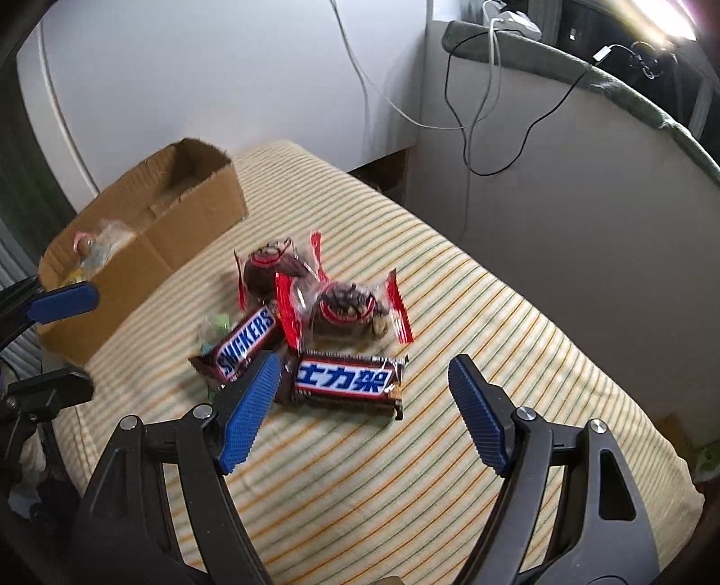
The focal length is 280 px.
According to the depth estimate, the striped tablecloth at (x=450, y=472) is 0.129 m from the camera.
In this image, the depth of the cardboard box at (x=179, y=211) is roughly 0.186 m.
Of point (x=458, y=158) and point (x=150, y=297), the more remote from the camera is point (x=458, y=158).
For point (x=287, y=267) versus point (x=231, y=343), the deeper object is point (x=287, y=267).
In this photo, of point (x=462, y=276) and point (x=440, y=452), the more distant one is point (x=462, y=276).
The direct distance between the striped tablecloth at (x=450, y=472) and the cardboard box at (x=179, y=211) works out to 0.268 m.
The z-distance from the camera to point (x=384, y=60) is 0.379 m.
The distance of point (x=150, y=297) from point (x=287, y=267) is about 0.146 m.
